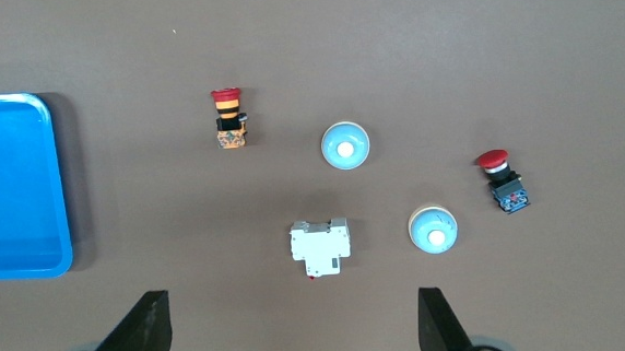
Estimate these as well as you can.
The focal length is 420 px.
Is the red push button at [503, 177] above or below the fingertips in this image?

In the image, the red push button at [503, 177] is above the fingertips.

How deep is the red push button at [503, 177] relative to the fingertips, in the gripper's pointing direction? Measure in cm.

Looks like 37.0 cm.

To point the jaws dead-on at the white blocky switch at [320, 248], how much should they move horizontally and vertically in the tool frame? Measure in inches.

You'd move 0.5 in right and 5.0 in down.

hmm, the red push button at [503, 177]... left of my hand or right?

Going by the photo, right.

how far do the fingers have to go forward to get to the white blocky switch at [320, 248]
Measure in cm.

Around 38.5 cm to go.

